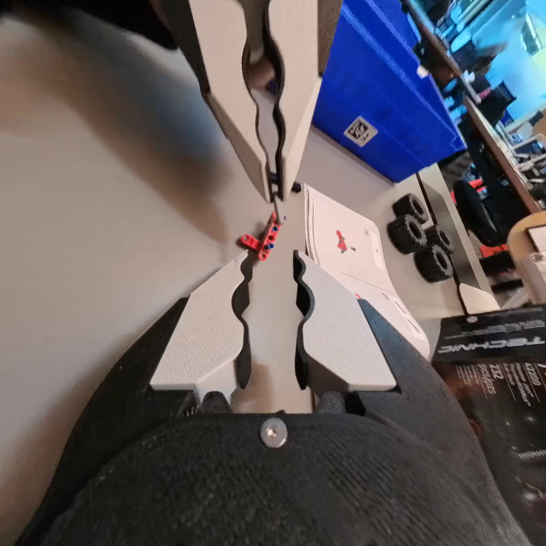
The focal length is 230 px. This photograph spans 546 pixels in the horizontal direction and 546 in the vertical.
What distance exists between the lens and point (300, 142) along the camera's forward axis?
5.23 inches

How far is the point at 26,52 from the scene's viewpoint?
150 mm

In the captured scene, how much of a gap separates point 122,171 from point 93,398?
14.9 cm

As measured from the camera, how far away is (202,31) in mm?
111

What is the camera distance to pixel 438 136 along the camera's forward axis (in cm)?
32.7

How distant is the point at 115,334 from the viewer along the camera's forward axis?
121 mm

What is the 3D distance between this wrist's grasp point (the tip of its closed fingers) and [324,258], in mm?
92

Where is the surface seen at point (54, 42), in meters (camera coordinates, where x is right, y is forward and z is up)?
(-0.156, 0.163, 0.164)

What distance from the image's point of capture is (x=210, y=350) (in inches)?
2.83

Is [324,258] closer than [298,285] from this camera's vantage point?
No

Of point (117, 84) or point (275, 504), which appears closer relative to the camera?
point (275, 504)

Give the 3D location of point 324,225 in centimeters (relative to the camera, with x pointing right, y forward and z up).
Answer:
(5.8, 25.7, 5.4)

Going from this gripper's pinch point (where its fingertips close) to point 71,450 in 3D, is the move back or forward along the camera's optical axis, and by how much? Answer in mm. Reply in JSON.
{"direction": "back", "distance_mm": 103}

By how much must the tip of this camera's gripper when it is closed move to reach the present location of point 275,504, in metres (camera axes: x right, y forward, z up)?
(0.000, -0.112, -0.055)

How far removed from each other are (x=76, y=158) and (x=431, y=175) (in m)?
0.69

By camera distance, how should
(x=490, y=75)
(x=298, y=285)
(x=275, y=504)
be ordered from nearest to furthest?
1. (x=275, y=504)
2. (x=298, y=285)
3. (x=490, y=75)

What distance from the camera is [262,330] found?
0.553 ft

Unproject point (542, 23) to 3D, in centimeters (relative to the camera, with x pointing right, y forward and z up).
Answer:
(473.1, 401.8, 437.7)

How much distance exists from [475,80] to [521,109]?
66.04 inches

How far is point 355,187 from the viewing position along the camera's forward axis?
0.33 meters

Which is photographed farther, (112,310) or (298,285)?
(112,310)

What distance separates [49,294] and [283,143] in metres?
0.14

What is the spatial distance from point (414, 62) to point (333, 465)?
0.61 m

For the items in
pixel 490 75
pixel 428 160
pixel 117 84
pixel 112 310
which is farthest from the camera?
pixel 490 75

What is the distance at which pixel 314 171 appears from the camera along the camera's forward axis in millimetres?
288

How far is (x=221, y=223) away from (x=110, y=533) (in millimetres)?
169

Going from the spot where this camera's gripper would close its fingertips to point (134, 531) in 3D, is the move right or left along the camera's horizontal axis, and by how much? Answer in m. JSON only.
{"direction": "left", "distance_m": 0.023}
